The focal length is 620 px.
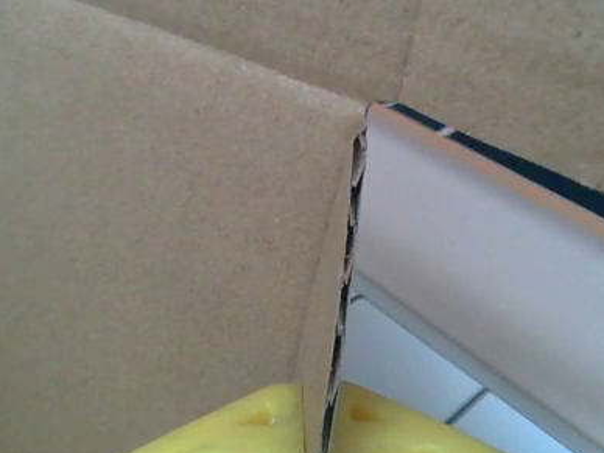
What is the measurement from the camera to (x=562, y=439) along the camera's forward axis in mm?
349

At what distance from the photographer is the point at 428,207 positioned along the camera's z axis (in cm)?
41.6

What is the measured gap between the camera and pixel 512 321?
15.45 inches

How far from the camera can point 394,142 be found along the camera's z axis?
423 millimetres

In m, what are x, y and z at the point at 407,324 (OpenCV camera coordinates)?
(0.069, 0.064, 0.407)

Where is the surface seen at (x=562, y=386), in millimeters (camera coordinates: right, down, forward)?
(157, 96, 376)

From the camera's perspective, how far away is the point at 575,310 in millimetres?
363

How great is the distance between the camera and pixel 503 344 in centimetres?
39.8

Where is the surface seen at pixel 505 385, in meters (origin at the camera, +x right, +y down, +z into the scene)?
(0.123, 0.096, 0.378)

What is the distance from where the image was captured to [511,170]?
0.370 metres

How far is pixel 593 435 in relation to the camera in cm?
35.9

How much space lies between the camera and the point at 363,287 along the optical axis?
43.2cm
